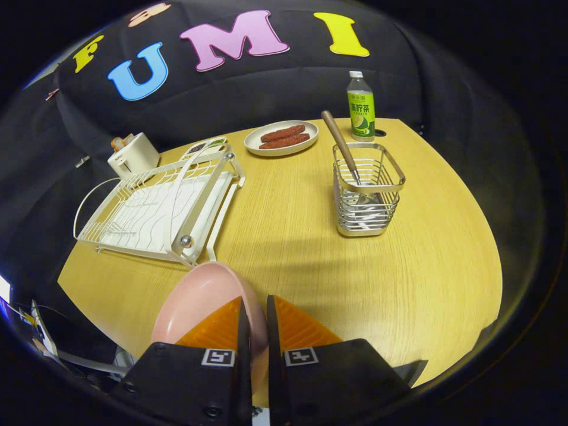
What depth would a depth sensor at the camera report for the pink plate? (Use "not visible" if it's out of view.)
=> 20 cm
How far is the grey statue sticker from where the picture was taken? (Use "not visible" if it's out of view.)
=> not visible
If I'm looking through this camera, how far away is the dish rack? (Use "not visible" if it's out of view.)
=> 40 cm
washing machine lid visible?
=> no
